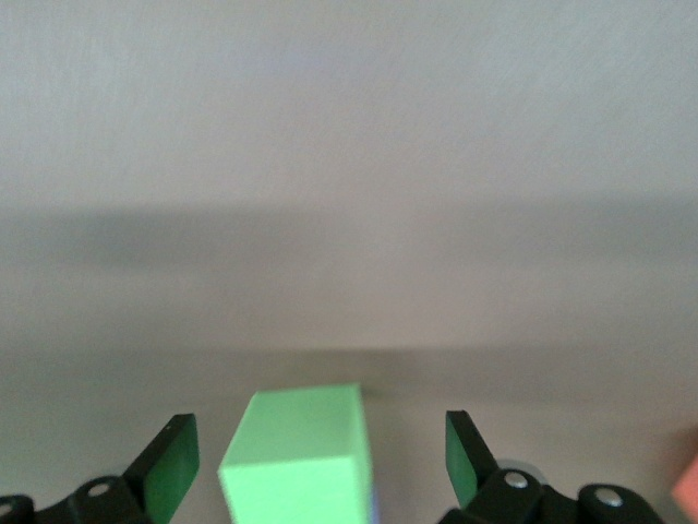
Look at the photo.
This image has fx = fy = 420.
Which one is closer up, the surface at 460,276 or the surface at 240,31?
the surface at 240,31
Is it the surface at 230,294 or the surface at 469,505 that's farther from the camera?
the surface at 230,294
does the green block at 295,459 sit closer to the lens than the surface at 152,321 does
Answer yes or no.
yes
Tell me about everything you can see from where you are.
A light green block sits between my two black gripper fingers, which have green inner faces. Part of a reddish-orange object shows at the lower right edge. The rest of the view is a plain, pale grey surface with soft bands of shadow.
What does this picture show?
It shows a light green block between my open black gripper fingers, against a plain greyish background, with a bit of a reddish-orange object at the right edge.
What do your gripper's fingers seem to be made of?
They look like plastic, with metal screws.
